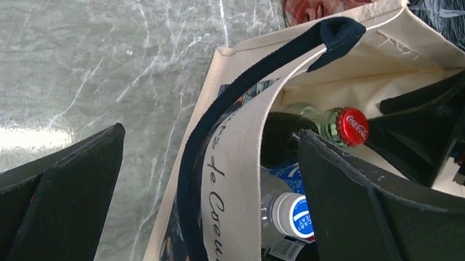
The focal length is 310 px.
> If this photo were placed immediately to the left of another photo, would the red-capped cola bottle @ (351, 126) be closer to the join than to this photo's outer edge?
yes
> A stop to keep the blue-and-white-capped bottle @ (292, 214) from being dragged toward the gripper should go on which side of the blue-and-white-capped bottle @ (292, 214), left or right, in the camera's view?
left
> Which side edge of the image, left or right, would the red-capped cola bottle @ (351, 126) reach if pushed sideways along the longest route out?
left
> If this photo were turned upside down, which would then appear lower in it: the red-capped cola bottle @ (351, 126) or the blue-and-white-capped bottle @ (292, 214)?
the red-capped cola bottle
